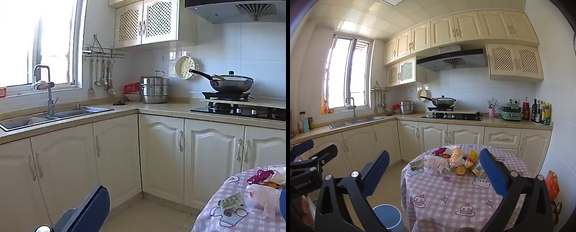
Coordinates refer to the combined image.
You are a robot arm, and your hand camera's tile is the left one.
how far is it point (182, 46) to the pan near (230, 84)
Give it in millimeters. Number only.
724
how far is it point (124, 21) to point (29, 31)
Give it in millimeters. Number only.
927
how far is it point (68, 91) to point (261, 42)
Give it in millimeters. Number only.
1648
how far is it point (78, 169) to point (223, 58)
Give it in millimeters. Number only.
1415
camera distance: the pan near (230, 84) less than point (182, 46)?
yes
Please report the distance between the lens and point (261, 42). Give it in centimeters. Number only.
144.6
